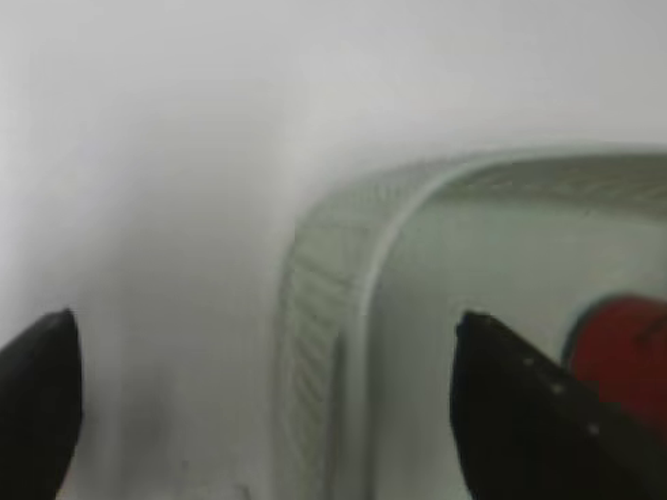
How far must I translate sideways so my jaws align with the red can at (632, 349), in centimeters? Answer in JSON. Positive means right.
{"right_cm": 12.6}
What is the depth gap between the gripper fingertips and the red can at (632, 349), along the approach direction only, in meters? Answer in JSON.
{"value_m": 0.096}
